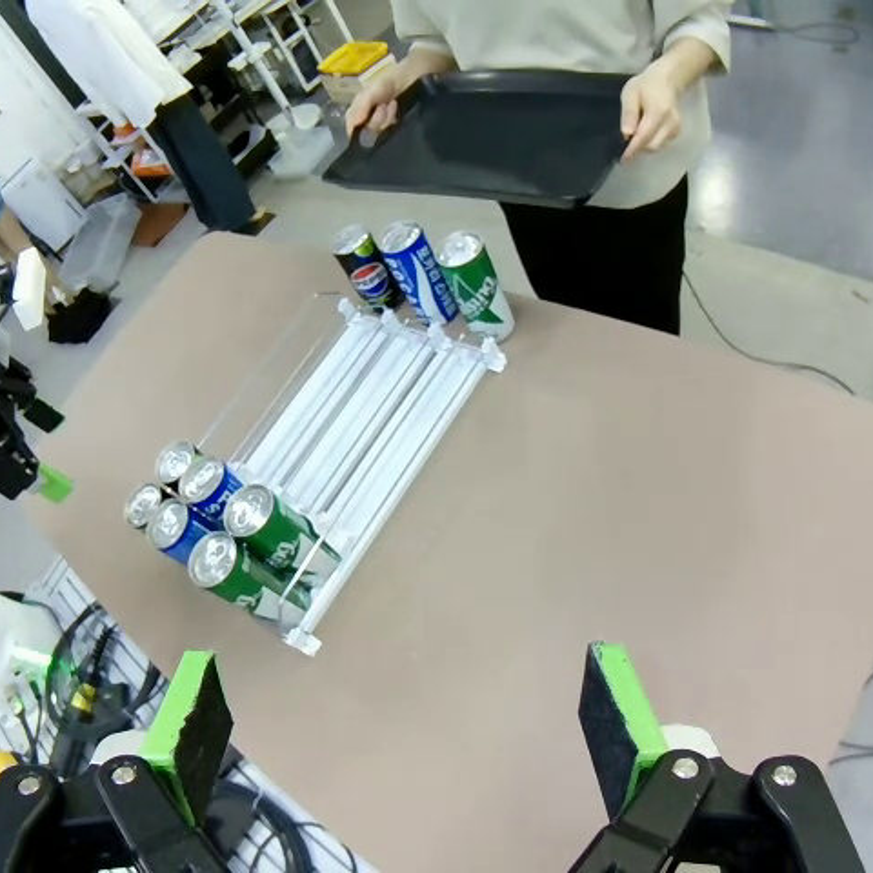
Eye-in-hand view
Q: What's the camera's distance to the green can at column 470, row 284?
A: 669 millimeters.
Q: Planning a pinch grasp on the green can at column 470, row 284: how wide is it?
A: 51 millimeters.
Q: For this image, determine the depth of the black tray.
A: 749 millimeters.
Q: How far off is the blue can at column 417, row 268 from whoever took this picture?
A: 710 millimeters.
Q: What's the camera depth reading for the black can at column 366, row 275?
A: 779 millimeters.
